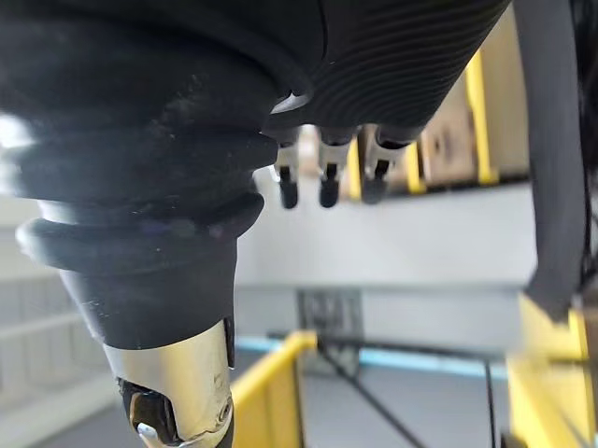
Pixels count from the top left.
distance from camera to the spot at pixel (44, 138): 1.8 in
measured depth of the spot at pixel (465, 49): 2.4 in
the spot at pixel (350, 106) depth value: 3.2 in
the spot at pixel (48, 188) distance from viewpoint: 1.9 in
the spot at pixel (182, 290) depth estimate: 2.6 in
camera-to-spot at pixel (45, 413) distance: 59.5 in
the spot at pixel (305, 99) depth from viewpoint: 2.9 in
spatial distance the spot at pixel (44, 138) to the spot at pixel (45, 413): 87.1 in
